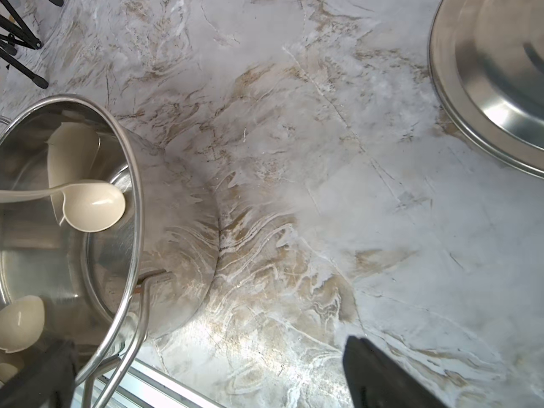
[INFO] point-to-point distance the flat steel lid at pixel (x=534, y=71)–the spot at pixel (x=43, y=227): 56 cm
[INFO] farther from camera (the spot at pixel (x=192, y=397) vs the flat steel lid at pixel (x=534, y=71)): the spot at pixel (x=192, y=397)
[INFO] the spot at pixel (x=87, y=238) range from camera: 38 cm
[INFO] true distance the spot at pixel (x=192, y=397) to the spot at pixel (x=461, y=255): 33 cm
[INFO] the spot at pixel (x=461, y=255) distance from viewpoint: 30 cm
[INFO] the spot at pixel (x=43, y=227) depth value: 34 cm
